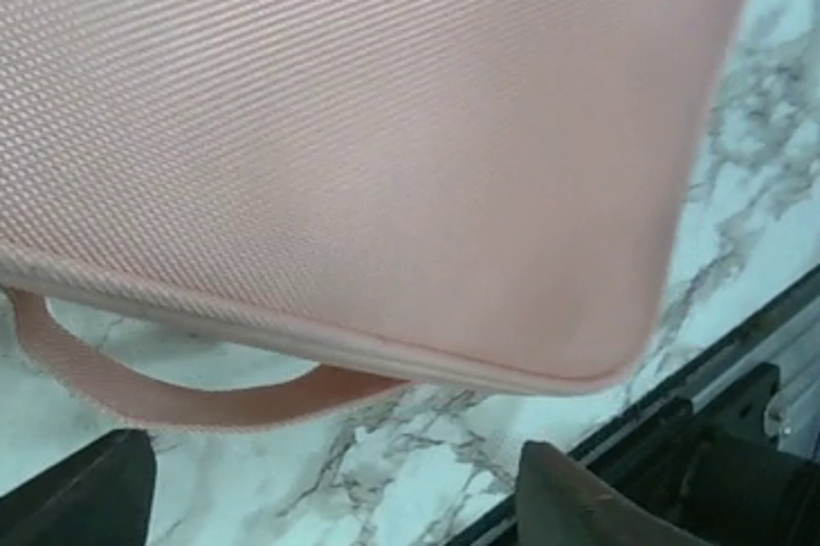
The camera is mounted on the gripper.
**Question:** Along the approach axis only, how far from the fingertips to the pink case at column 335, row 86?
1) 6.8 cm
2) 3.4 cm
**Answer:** 1)

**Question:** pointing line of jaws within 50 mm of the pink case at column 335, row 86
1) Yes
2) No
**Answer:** 1)

